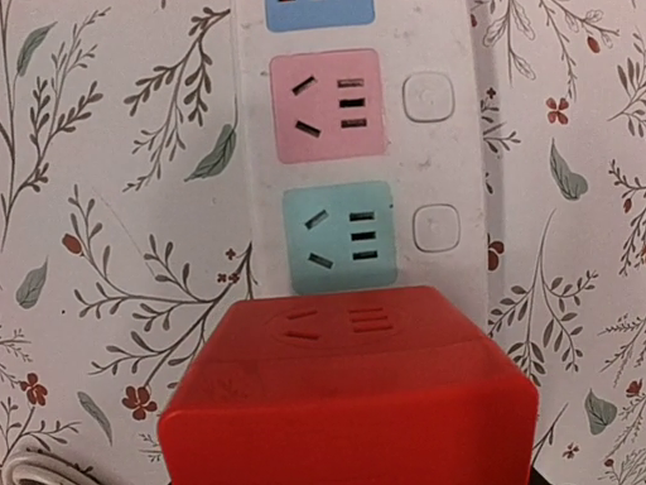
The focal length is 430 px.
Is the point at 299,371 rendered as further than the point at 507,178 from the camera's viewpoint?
No

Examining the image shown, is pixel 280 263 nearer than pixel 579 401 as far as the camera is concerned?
Yes

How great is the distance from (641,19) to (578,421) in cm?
20.7

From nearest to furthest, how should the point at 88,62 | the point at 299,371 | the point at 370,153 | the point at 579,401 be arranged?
the point at 299,371, the point at 370,153, the point at 88,62, the point at 579,401

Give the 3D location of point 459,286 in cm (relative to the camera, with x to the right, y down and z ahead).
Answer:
(4.6, 1.5, 13.9)

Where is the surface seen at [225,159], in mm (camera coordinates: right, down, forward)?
(-38, -31, 160)

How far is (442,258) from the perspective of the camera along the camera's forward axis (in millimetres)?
137

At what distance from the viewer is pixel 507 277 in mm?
170

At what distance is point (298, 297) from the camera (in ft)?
0.368

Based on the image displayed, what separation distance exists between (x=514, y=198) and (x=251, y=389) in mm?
140

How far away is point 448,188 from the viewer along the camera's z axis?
0.435 feet

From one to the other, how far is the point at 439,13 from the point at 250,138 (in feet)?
0.238

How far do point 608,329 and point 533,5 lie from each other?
15.5 cm

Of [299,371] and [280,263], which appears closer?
[299,371]

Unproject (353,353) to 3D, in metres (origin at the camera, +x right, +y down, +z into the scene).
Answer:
(0.005, 0.019, 0.072)

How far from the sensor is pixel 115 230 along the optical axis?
165mm

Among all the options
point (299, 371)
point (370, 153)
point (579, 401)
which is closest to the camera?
point (299, 371)

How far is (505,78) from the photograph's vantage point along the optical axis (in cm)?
15.4

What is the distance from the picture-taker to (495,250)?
16.7 centimetres

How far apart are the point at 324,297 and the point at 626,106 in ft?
0.534

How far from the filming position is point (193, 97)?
0.155 m

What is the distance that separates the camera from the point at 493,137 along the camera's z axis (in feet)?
0.521

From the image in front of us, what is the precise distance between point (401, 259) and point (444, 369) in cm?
7.6
